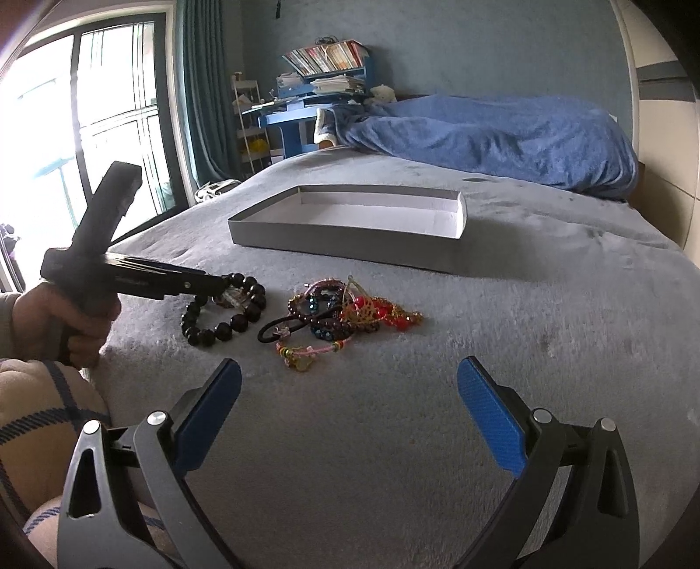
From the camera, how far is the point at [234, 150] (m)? 1.912 meters from the camera.
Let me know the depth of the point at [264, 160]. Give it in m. Looks like 2.147 meters.
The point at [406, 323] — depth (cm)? That's 19.1 centimeters.
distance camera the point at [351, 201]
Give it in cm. The depth is 44.5 centimeters.
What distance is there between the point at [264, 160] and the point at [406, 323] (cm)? About 240.2 centimeters apart.
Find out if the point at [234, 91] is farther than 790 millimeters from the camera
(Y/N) Y
